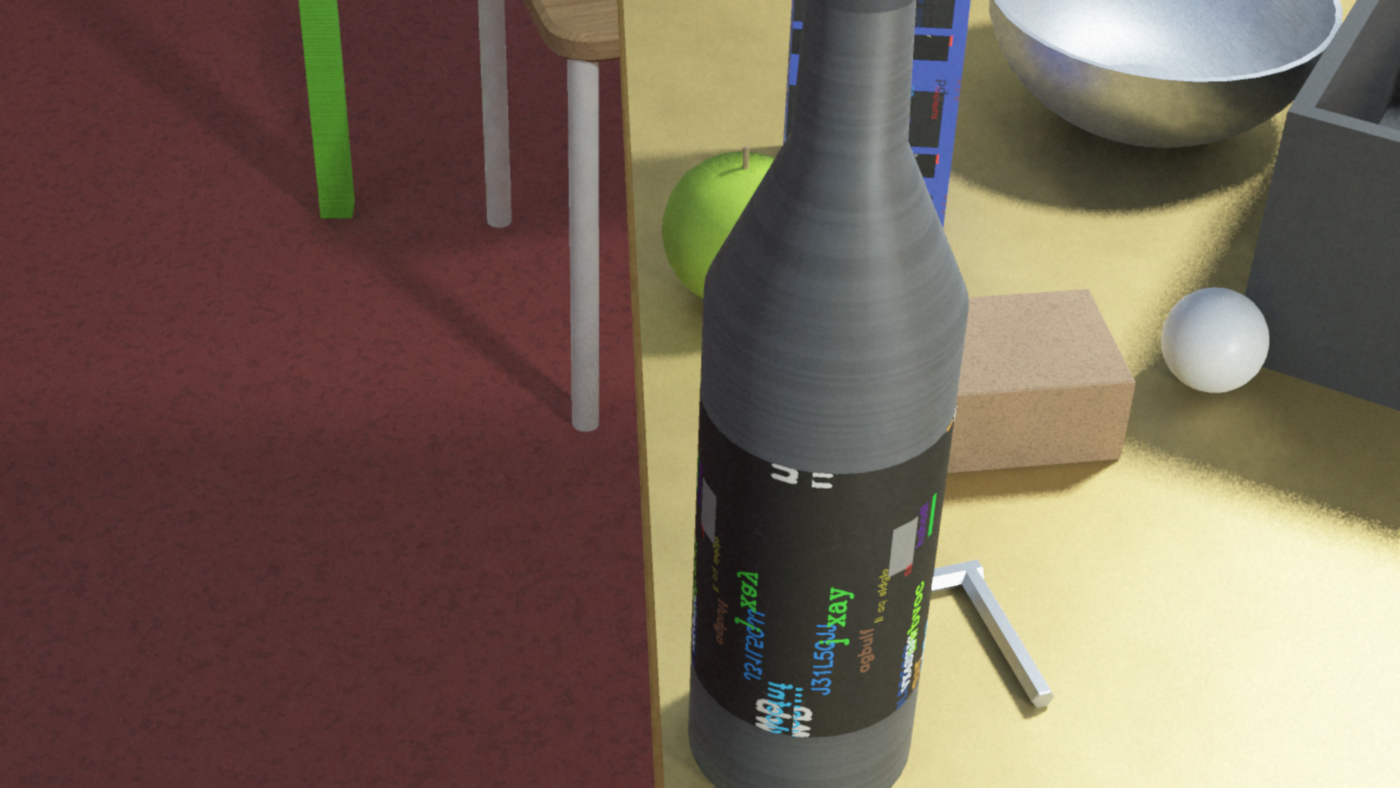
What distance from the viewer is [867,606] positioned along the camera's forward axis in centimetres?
64.3

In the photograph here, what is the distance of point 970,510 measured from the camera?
32.32 inches

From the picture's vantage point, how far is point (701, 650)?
684 mm

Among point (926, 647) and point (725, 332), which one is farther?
point (926, 647)

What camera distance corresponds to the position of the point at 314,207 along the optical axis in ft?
8.177

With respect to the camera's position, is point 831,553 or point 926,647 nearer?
point 831,553

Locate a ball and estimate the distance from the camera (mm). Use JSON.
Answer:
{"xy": [1215, 340], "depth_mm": 853}

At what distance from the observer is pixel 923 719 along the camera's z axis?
2.416 ft

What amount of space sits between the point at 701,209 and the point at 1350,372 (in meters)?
0.274

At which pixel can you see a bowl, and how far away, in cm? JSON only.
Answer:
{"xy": [1164, 51], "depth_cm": 108.6}

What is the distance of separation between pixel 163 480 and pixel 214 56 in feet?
2.714

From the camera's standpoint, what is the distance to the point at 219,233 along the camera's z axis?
2.446 meters

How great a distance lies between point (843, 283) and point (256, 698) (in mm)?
1418

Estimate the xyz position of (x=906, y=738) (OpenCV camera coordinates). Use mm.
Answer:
(68, 114, 707)

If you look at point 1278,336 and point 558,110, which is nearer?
point 1278,336

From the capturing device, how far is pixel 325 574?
6.622ft

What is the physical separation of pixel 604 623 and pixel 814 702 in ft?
4.343

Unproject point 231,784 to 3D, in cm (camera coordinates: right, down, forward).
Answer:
(-39.7, 33.1, 181.7)

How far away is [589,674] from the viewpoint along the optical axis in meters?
1.928
